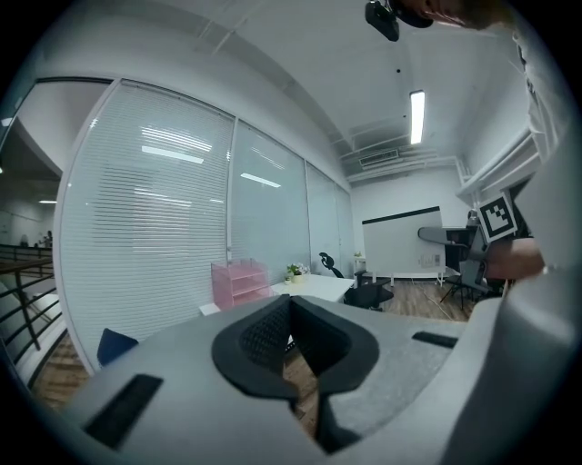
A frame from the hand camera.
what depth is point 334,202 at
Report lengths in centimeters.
I'd estimate 269.7 centimeters.
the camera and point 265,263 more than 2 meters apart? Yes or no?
No
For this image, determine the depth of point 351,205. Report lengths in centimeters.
I'd say 372.2 centimeters.
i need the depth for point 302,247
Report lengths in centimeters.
171.4 centimeters or so.
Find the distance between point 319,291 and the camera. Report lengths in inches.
41.0 inches.
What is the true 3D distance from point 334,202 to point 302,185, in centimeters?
Somewhere around 111.3 centimeters.
